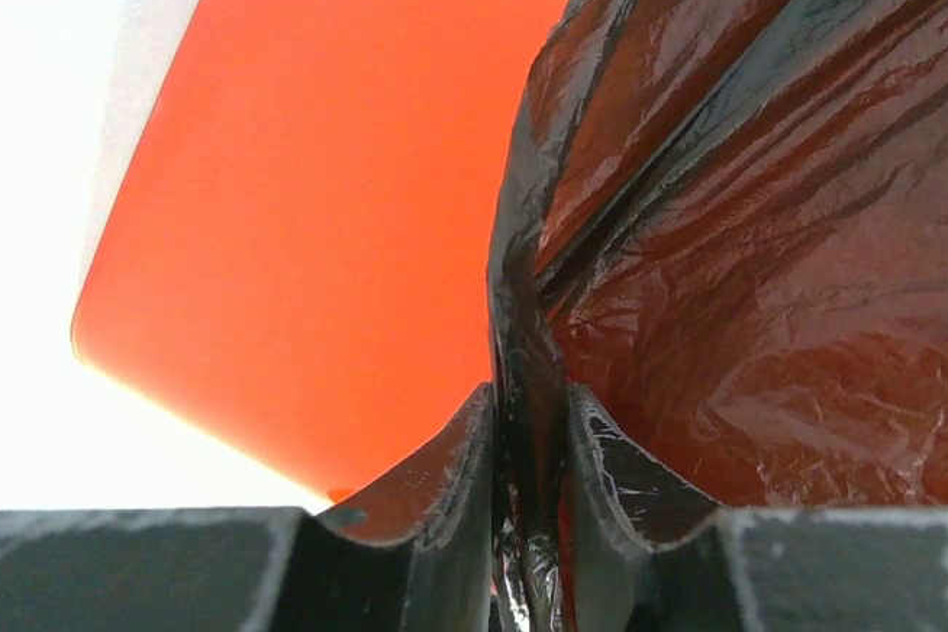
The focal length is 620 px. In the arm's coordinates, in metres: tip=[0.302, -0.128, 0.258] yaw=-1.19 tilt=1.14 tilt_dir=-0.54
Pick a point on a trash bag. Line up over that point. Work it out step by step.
Trash bag: pixel (813, 145)
Going straight down, the gripper lands at: (38, 279)
Gap right in the picture ≈ 0.091 m
Gap up in the picture ≈ 0.056 m
Picture right, in the arm's axes = (cos(yaw), sin(yaw)) = (cos(-1.19), sin(-1.19)) = (0.372, -0.928)
Picture up, in the arm's axes = (-sin(yaw), cos(yaw)) = (0.928, 0.372)
Move = gap right × picture right + gap up × picture up = 0.091 × (0.372, -0.928) + 0.056 × (0.928, 0.372) = (0.086, -0.064) m
Target = tip + move = (0.302, -0.128) + (0.086, -0.064) = (0.388, -0.192) m
Distance to move = √(0.086² + (-0.064)²) = 0.107 m
Already lined up (within 0.02 m)? 0.107 ≥ 0.02, so no
